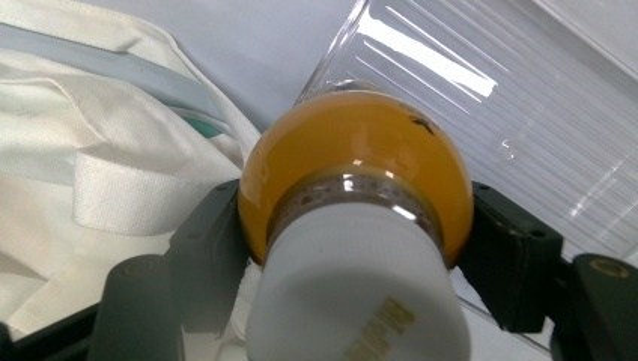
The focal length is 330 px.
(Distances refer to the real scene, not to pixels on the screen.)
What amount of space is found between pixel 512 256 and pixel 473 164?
0.158 m

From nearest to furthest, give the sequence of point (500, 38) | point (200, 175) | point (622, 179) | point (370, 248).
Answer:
1. point (370, 248)
2. point (200, 175)
3. point (500, 38)
4. point (622, 179)

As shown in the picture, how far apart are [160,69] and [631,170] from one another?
1.033 feet

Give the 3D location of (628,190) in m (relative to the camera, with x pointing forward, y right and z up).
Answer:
(0.219, 0.209, -0.007)

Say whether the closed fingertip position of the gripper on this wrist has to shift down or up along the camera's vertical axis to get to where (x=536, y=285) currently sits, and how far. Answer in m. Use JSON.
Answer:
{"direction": "down", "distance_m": 0.017}

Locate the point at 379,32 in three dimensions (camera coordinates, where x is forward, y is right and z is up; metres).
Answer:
(0.194, 0.037, 0.088)

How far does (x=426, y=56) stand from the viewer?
19.7cm

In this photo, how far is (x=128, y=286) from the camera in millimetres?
62

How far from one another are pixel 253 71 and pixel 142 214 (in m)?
0.126

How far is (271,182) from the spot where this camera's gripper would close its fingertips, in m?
0.040

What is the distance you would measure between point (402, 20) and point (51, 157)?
7.97 inches

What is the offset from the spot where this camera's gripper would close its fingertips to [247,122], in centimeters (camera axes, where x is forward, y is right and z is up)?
(6.7, -4.8, 3.8)

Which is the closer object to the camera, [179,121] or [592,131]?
[179,121]

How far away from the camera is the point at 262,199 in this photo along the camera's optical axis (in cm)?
8.0

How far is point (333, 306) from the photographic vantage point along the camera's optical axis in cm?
5.3

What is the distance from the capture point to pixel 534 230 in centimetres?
7.4

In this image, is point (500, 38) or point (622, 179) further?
point (622, 179)

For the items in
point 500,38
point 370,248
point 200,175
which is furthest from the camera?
point 500,38

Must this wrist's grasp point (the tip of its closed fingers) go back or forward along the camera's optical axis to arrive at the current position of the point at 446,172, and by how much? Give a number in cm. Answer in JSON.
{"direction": "back", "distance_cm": 3.4}

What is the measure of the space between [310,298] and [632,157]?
262 millimetres

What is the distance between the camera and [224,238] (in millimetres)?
79

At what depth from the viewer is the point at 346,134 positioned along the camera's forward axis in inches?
2.94

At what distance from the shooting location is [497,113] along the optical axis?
0.207m

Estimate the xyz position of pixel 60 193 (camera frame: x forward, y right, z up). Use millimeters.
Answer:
(239, -190, -10)

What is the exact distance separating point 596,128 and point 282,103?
0.202 meters

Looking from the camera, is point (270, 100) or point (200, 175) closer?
point (200, 175)

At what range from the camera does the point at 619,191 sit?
22.0 cm
